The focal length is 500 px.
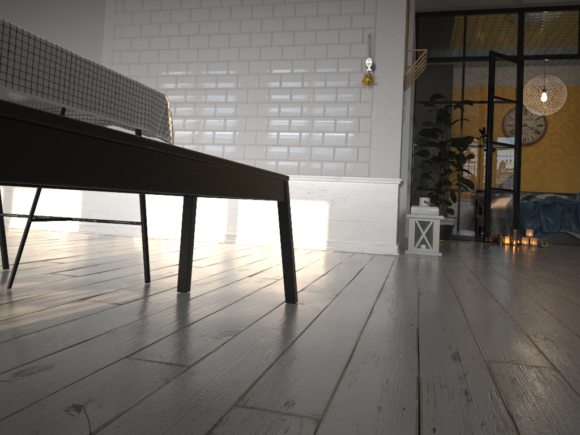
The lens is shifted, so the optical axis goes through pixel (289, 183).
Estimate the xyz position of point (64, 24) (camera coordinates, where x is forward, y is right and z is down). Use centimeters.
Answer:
(477, -215, -151)

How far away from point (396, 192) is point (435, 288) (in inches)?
65.1

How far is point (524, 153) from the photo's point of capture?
875cm

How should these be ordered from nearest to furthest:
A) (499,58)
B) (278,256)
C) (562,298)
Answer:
(562,298) → (278,256) → (499,58)

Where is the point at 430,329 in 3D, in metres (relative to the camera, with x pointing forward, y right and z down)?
(1.52, 0.42, 0.44)

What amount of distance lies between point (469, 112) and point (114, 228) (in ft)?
15.0

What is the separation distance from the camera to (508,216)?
20.2 feet

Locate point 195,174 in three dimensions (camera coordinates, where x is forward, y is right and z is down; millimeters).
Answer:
(1045, -197, -18)

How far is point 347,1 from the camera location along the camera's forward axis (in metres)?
4.07

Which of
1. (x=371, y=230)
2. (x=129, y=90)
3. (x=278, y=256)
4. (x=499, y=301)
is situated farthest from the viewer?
(x=371, y=230)

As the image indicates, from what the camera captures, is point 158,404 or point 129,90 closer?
point 158,404

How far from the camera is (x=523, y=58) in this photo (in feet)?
20.8

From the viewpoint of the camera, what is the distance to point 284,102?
4.17m

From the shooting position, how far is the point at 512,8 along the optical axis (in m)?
6.40

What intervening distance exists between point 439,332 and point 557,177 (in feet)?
27.1

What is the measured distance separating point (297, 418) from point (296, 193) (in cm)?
330

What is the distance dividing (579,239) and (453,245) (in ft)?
7.69

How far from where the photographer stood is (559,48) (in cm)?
626

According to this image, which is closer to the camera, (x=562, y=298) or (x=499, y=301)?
(x=499, y=301)

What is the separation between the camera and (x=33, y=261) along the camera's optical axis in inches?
100

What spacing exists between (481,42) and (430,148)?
1512mm

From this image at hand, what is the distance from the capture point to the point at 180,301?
174 cm
